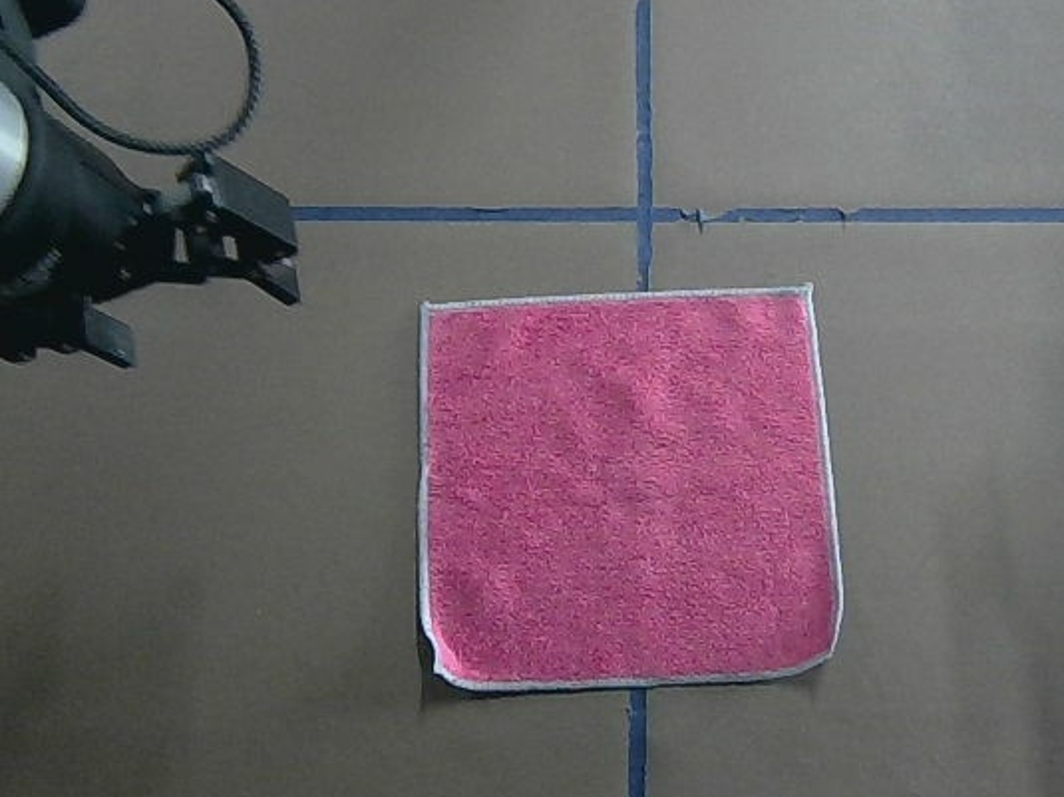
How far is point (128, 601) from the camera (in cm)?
80.4
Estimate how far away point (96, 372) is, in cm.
85.5
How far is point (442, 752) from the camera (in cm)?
77.9
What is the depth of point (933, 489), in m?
0.833
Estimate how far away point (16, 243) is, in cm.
52.4
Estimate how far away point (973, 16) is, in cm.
95.2
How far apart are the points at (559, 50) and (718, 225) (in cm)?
16.9
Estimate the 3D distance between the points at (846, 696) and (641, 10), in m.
0.477
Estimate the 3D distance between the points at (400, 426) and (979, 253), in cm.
38.1
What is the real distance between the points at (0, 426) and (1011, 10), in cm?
70.7
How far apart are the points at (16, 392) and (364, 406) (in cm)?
21.3
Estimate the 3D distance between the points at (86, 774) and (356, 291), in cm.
32.1
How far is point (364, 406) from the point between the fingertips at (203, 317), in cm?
18.0
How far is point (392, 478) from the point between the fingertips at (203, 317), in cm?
18.5
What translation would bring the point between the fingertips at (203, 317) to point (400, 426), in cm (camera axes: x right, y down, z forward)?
6.5, 5.9, 16.3
